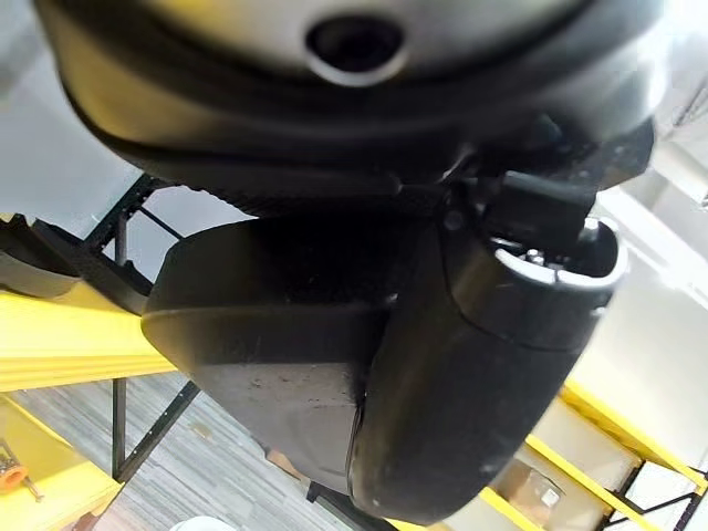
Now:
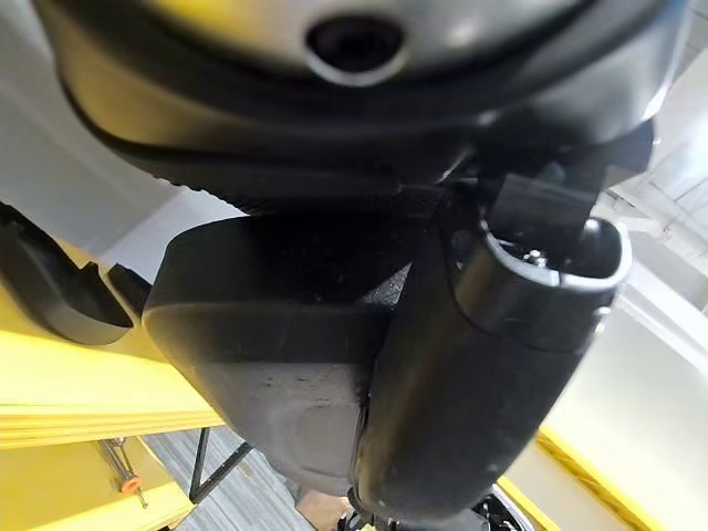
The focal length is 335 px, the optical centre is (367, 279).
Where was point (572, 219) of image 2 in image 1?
on the gripper
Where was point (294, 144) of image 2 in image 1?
on the gripper
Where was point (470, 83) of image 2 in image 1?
on the gripper
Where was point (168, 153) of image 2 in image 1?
on the gripper
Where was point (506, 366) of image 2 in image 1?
on the gripper
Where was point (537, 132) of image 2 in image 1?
on the gripper
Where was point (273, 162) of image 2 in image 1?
on the gripper
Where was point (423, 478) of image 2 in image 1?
on the gripper
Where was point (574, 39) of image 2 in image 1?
on the gripper
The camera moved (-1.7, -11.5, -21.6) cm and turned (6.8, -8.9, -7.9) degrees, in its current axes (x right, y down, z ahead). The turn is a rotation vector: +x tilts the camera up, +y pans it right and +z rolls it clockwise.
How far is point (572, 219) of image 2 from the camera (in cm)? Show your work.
In image 1: it moves with the camera, so can't triangulate
Depth by eye ≈ 6.8 cm
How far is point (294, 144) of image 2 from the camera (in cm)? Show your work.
In image 1: it moves with the camera, so can't triangulate
Depth by eye ≈ 6.8 cm
